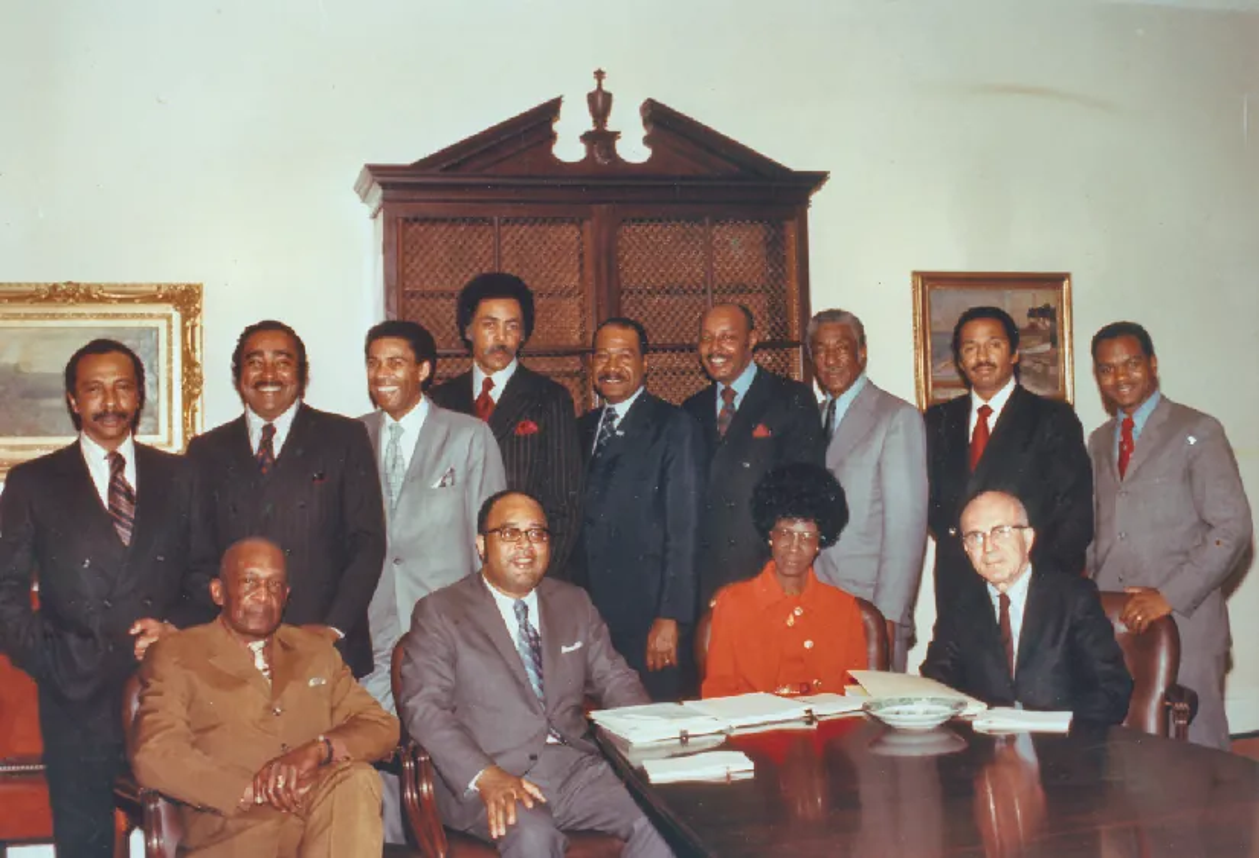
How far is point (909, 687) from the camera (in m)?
2.88
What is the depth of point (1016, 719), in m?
2.62
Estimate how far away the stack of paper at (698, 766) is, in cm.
234.6
